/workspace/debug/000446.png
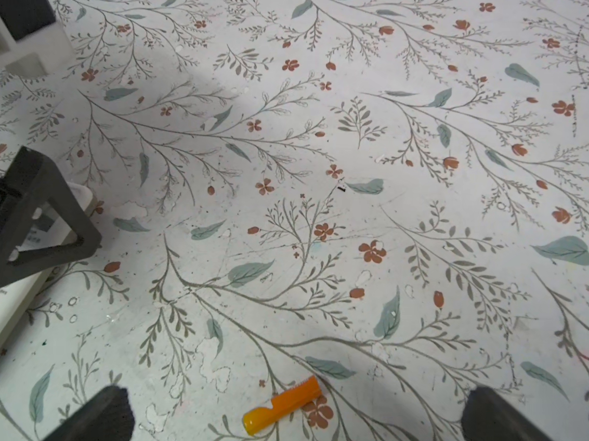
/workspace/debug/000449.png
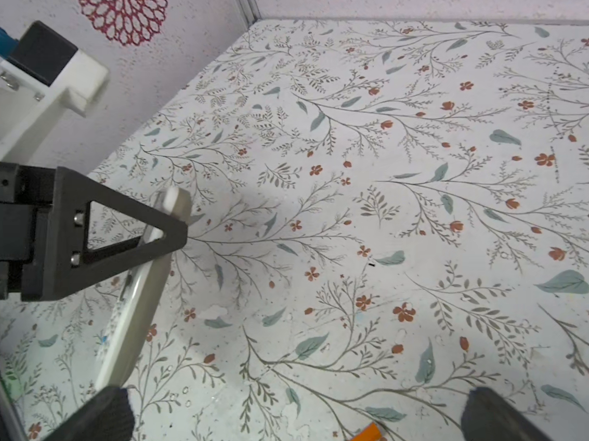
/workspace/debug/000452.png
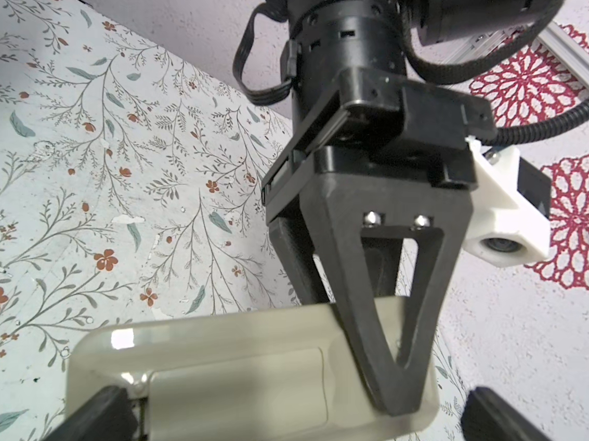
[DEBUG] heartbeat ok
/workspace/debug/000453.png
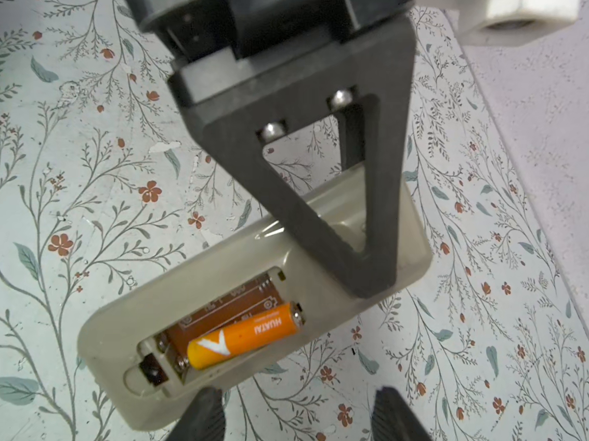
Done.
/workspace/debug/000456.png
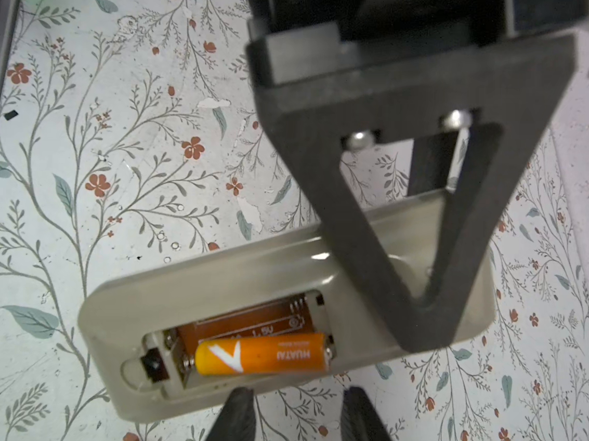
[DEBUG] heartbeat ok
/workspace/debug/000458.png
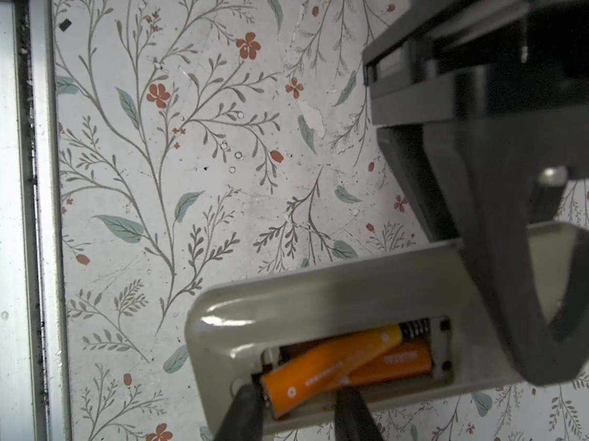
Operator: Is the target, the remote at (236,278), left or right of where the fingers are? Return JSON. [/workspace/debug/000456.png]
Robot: {"estimate": "left"}
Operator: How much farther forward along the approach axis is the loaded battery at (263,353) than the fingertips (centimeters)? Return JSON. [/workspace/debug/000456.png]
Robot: {"estimate_cm": 1.4}
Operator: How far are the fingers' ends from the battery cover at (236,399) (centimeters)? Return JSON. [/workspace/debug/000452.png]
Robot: {"estimate_cm": 2.3}
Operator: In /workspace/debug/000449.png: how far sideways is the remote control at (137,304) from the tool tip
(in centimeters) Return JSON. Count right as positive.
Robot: {"right_cm": -10.3}
